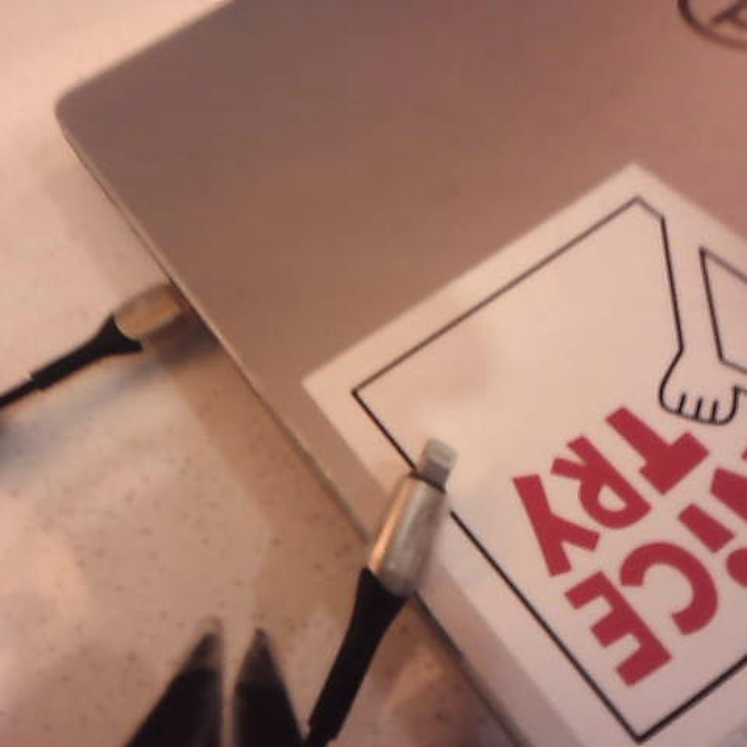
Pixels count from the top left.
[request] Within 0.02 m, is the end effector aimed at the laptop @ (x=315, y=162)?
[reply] no
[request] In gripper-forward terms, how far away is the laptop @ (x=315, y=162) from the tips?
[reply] approximately 4.6 in
